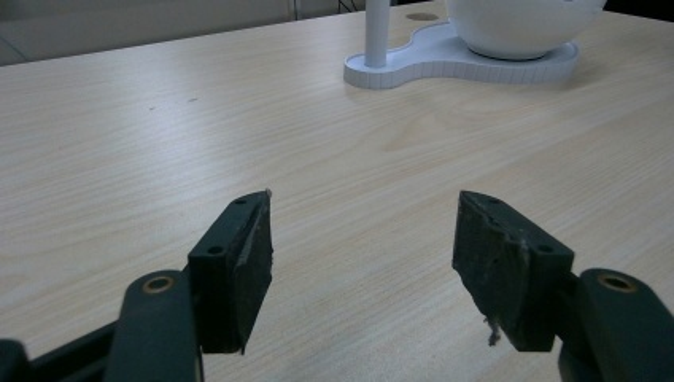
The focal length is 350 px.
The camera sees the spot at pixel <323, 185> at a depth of 0.204m.
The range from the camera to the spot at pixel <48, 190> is 0.203m.
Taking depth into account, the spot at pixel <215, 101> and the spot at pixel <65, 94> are 0.143m apart.
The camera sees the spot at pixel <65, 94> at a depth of 0.311m.
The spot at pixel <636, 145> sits 0.235m from the camera.
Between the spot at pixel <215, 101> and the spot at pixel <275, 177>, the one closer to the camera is the spot at pixel <275, 177>.
